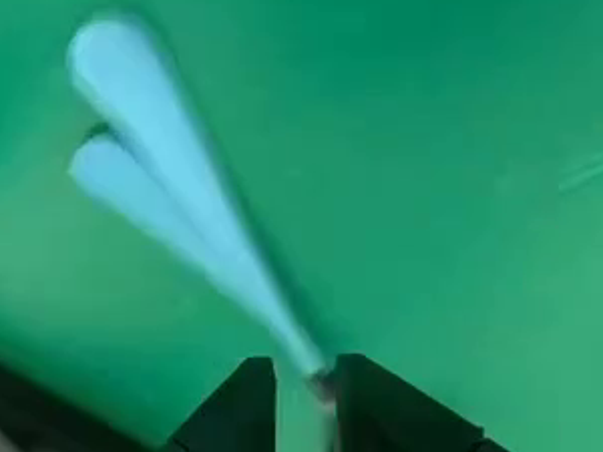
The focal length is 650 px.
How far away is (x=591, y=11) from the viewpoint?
143 mm

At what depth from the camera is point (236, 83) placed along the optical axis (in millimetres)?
149

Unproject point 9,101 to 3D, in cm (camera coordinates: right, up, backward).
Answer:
(-6.9, 2.9, -14.9)

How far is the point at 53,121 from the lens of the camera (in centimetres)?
15.2

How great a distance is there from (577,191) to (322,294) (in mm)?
68

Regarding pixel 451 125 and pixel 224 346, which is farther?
pixel 224 346

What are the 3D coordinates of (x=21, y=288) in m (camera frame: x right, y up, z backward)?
(-0.079, -0.017, -0.176)

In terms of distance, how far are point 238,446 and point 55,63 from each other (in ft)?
0.353

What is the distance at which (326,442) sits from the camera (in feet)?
0.685

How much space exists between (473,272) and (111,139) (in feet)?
0.323

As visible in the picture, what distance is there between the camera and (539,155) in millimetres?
160

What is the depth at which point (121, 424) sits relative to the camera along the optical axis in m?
0.203

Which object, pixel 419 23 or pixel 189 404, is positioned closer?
pixel 419 23

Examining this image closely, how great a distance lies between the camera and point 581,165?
0.528 feet

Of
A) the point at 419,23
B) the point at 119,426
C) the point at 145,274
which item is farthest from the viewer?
the point at 119,426

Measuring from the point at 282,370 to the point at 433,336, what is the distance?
45 millimetres

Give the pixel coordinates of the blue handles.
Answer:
(302, 360)

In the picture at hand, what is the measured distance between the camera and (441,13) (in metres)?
0.142
